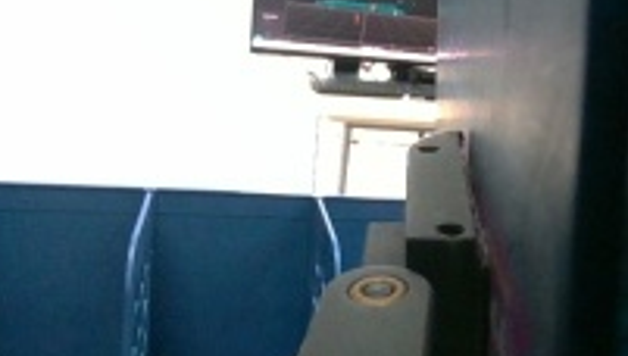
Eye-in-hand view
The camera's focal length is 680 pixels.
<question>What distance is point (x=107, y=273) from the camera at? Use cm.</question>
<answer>It's roughly 36.2 cm from the lens.</answer>
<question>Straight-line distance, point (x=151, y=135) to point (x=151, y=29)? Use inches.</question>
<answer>It's about 9.4 in.</answer>
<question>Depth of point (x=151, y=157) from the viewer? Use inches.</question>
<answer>Its depth is about 65.8 in.</answer>
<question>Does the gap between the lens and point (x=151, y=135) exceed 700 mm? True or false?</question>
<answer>True</answer>
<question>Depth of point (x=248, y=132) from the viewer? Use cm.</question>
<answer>About 175.0 cm from the camera.</answer>
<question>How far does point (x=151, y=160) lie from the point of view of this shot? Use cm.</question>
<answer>Its depth is about 167.5 cm.</answer>
